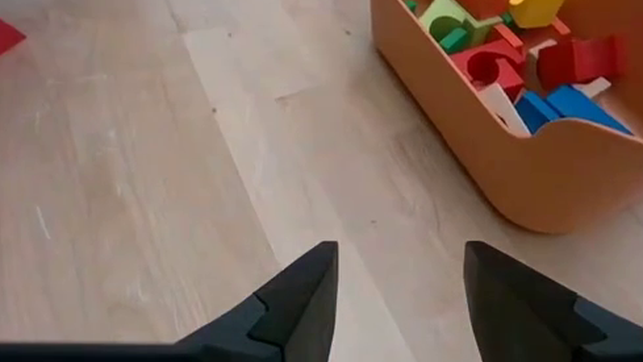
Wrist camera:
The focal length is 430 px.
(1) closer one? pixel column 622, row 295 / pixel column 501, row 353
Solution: Pixel column 501, row 353 is closer to the camera.
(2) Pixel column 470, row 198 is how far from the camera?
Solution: Estimated at 11.3 inches.
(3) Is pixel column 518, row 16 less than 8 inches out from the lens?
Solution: No
